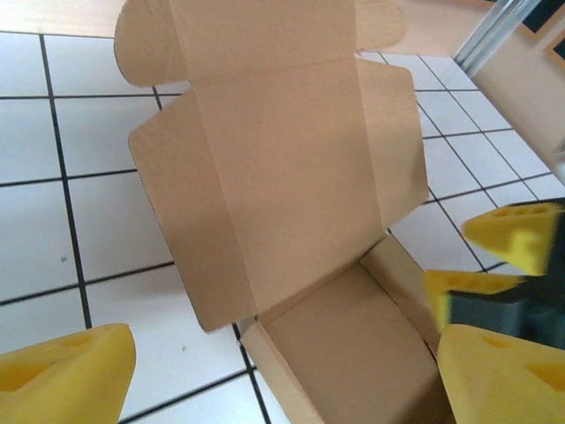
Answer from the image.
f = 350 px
Camera distance of the spot at pixel 204,33?
18.5cm

Is the spot at pixel 71,204 or is the spot at pixel 67,314 the farther one from the camera?
The spot at pixel 71,204

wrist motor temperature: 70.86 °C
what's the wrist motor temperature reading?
the wrist motor temperature is 70.86 °C.

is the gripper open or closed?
the gripper is open, with its fingers spread wide apart.

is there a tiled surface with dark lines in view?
yes, white tiles with dark lines

The tray floor near 353,344 and the lid near 282,168: which of them is farther from the lens?
The tray floor

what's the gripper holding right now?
it doesn't look like there's anything between the two yellow fingers at the bottom.

How far apart are the spot at pixel 421,222 and the tray floor near 353,344 in real space, point to point?
18.4cm

